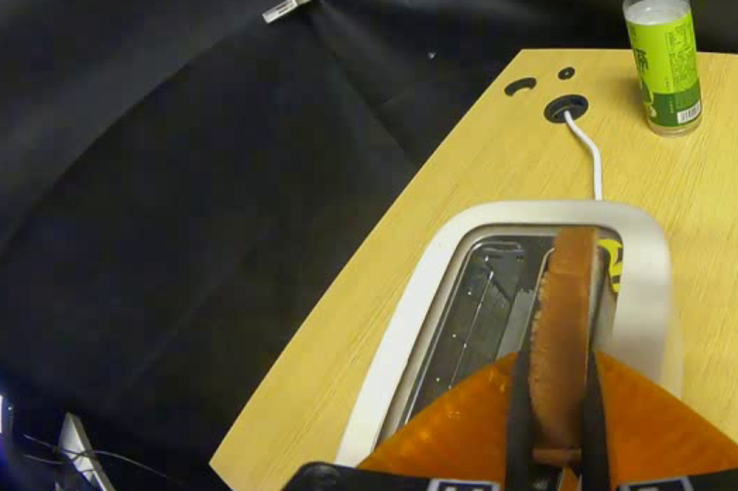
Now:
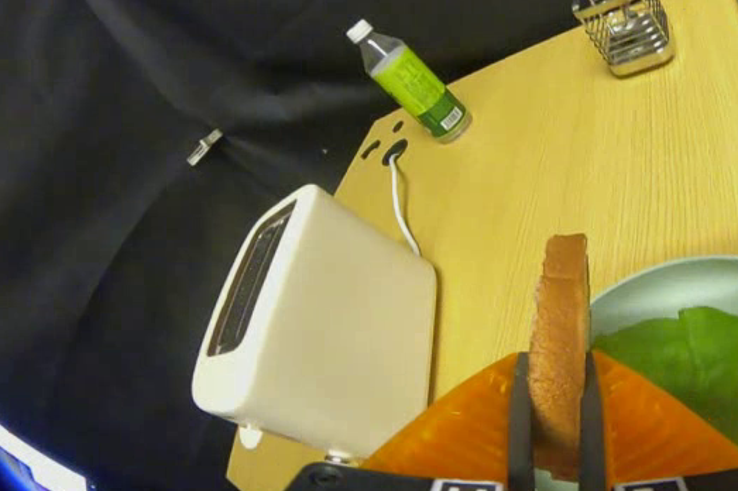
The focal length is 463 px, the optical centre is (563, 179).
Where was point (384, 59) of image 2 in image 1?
[652, 8]
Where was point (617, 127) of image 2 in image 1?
out of view
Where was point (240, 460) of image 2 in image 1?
[243, 465]
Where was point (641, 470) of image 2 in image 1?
on the gripper
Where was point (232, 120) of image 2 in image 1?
out of view
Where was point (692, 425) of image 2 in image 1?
on the gripper
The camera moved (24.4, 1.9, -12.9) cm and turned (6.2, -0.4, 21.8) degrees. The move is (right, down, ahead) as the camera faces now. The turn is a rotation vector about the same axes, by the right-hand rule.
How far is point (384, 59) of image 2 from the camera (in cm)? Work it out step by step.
Match in image 1: (652, 8)
Lens distortion: too large to triangulate
Estimated depth ≈ 51.7 cm
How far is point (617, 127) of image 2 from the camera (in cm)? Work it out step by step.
Match in image 1: out of view, so can't triangulate
Estimated depth ≈ 43.1 cm
